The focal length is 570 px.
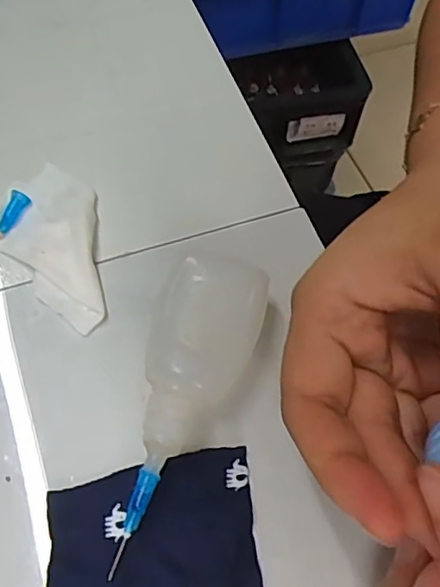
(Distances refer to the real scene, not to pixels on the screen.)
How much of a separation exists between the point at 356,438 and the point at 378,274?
0.046 m

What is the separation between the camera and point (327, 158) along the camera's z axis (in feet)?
3.095

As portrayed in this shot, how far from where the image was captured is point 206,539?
0.175 metres

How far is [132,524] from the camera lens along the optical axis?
0.538ft

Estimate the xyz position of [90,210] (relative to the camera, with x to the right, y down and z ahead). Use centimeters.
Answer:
(-5.0, -3.2, 21.8)

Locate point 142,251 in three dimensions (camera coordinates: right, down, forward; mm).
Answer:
(-30, -16, 219)

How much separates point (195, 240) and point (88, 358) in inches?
2.46

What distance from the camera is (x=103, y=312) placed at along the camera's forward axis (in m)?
0.204

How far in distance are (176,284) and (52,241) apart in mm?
55

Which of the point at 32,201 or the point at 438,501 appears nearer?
the point at 438,501

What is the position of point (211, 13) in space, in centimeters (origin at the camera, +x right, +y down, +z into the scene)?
(-1.1, -37.6, 76.5)

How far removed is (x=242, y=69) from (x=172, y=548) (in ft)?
2.863

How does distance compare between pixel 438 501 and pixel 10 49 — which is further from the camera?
pixel 10 49

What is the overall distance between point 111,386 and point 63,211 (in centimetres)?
7.1

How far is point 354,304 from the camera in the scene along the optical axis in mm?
164

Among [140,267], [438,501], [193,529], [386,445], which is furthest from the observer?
[140,267]

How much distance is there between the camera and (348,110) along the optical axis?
88.0 centimetres

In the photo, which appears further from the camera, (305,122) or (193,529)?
(305,122)

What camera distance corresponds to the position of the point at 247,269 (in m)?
0.194

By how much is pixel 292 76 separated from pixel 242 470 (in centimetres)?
94.0

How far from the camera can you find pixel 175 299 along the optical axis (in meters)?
0.186

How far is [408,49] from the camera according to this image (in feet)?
4.840

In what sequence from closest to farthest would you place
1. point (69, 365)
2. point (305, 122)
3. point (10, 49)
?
point (69, 365) < point (10, 49) < point (305, 122)
